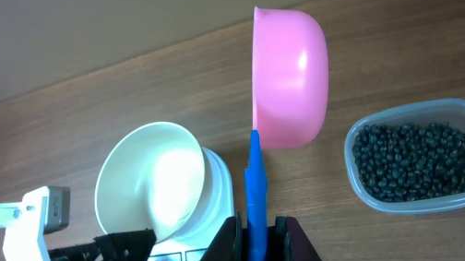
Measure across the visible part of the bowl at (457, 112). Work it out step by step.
Real size: about 12.2 cm
Opposite edges: (417, 102), (438, 210)
Size in pixels = sqrt((438 - 417)^2 + (210 - 102)^2) = 110 px
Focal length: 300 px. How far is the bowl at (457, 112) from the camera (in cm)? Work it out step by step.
Distance = focal length * real size / size in pixels = 300 * 12.2 / 110 = 33.3 cm
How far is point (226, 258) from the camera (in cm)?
6.6
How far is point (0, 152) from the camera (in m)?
0.672
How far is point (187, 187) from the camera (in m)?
0.444
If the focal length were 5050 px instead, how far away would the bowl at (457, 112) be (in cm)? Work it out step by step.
Distance = focal length * real size / size in pixels = 5050 * 12.2 / 110 = 560.1 cm
